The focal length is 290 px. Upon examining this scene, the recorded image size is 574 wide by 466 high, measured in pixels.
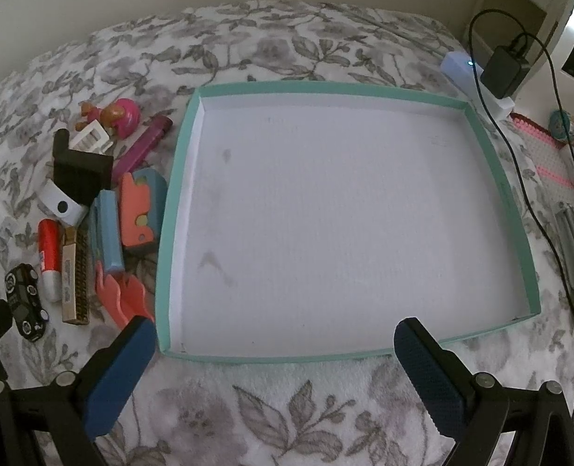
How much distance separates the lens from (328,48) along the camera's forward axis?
11.93 inches

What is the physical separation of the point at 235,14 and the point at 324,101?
266mm

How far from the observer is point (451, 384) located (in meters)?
0.063

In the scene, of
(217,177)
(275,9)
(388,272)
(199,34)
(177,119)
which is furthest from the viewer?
(275,9)

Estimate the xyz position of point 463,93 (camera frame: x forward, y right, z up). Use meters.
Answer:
(0.295, 0.235, 0.184)

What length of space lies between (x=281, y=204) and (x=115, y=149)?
0.180 m

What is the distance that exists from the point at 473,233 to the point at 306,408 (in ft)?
0.643

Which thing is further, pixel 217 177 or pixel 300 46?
pixel 300 46

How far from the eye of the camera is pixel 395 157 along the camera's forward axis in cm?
24.1

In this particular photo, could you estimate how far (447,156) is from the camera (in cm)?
24.6

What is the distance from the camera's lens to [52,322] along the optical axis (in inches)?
6.89

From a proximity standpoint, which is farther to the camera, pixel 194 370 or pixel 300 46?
pixel 300 46

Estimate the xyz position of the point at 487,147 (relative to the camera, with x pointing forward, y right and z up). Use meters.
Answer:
(0.232, 0.206, 0.087)

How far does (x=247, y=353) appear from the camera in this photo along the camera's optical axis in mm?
177

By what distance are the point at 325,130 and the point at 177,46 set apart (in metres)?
0.258

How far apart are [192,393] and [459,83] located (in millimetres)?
450

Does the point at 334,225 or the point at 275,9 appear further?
the point at 275,9

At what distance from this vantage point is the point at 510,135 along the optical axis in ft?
0.898

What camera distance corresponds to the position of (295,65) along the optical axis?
29.3 cm

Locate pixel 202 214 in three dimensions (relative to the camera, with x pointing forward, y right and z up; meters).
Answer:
(0.214, -0.065, 0.014)

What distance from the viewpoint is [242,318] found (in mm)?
186

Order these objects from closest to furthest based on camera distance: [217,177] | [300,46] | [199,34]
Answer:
[217,177]
[300,46]
[199,34]

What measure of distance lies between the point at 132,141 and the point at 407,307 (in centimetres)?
28.7
